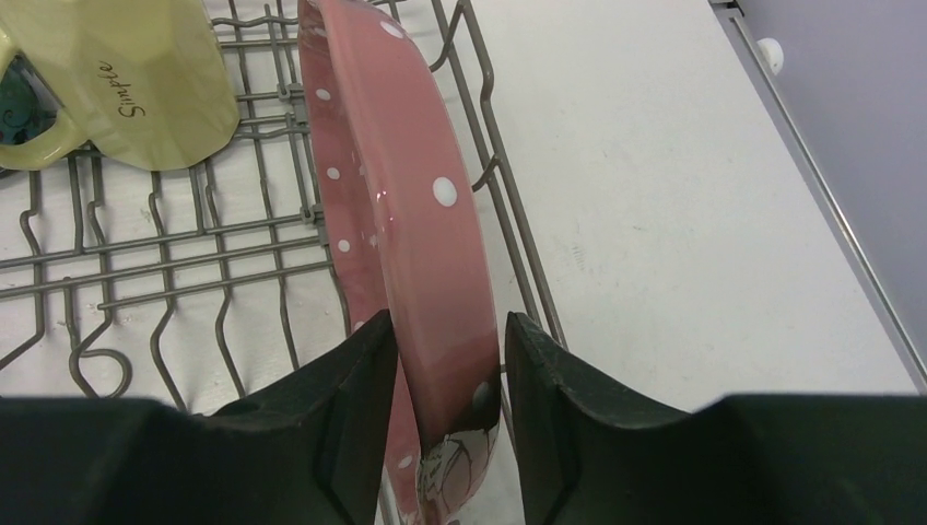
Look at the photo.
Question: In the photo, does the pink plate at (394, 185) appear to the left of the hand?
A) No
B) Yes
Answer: B) Yes

